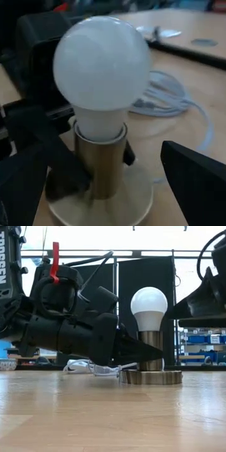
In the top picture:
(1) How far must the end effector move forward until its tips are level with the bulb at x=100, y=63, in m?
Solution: Approx. 0.010 meters
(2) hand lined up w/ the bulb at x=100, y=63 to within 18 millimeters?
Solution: No
